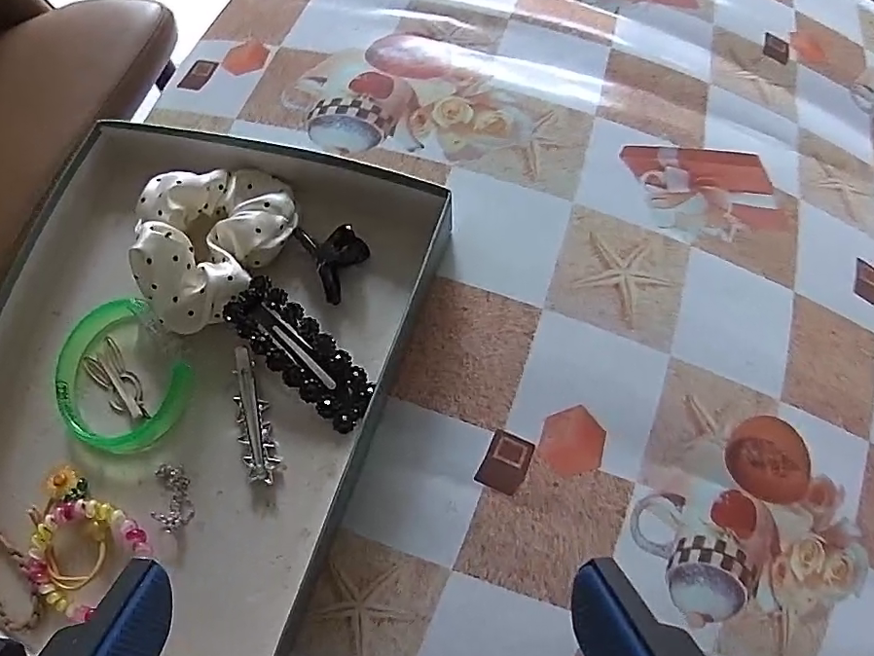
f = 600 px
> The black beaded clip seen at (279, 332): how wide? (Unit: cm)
About 2.7 centimetres.
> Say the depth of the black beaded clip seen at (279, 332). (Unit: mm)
About 264 millimetres.
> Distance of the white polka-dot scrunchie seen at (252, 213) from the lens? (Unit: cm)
About 27.3 centimetres.
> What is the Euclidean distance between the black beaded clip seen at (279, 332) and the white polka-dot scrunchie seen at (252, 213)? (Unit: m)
About 0.062 metres.
